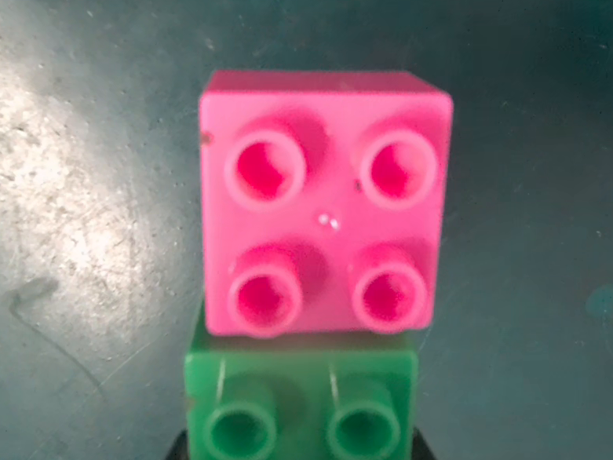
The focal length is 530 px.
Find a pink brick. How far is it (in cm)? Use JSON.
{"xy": [322, 148], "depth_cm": 6.6}
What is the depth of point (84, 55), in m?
0.159
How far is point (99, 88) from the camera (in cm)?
16.2
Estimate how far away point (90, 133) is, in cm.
16.5
